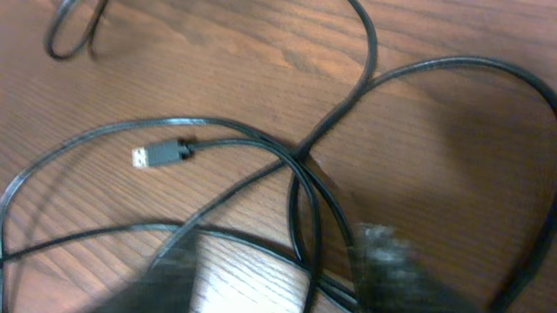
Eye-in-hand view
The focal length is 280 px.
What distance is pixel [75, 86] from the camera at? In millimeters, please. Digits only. 229
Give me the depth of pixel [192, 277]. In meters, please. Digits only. 0.084
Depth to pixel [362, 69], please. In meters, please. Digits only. 0.173
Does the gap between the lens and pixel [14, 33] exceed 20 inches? nope
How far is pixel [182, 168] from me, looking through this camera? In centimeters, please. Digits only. 18.2
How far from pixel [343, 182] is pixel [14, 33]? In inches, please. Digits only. 13.3
